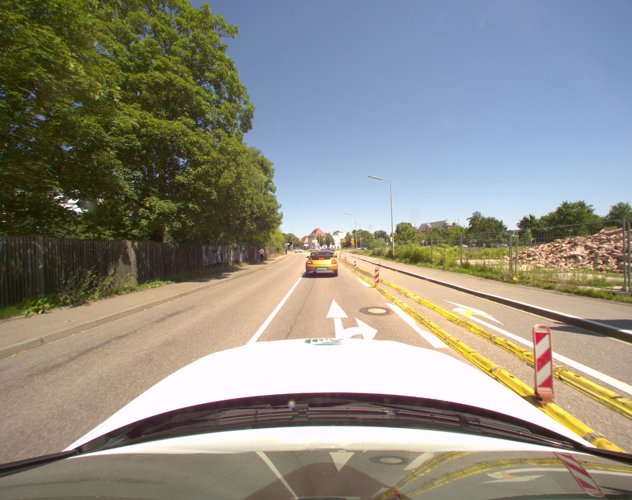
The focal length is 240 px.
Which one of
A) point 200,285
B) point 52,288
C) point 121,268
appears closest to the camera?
point 52,288

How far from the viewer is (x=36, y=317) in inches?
225

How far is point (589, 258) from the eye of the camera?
12.0 meters

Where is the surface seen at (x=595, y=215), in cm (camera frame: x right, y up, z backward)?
(8414, 1003, -7228)

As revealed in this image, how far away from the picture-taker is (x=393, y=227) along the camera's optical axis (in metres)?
24.9

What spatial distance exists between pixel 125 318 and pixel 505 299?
10.1 meters

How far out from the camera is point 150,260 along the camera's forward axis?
10866mm

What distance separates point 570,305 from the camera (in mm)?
5638

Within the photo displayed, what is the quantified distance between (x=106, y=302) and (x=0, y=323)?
2.19 metres

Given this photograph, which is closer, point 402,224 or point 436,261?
point 436,261

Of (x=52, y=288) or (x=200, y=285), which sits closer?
(x=52, y=288)

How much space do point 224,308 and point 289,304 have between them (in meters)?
1.80

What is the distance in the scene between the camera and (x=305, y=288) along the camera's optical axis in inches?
374

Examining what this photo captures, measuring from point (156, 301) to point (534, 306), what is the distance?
1041 cm

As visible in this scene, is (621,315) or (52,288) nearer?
(621,315)

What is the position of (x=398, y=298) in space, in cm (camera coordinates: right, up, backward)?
(229, -145, -690)

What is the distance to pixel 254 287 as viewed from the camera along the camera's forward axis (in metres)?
10.3

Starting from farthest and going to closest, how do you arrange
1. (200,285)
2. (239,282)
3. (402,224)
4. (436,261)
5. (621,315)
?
(402,224), (436,261), (239,282), (200,285), (621,315)

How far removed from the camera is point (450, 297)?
7.57 meters

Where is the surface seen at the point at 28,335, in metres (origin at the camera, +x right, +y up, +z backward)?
(-5.64, -1.65, -4.57)

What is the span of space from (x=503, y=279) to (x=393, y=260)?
15.2m

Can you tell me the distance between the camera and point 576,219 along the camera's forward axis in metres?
68.7

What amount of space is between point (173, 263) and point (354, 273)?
33.5 ft
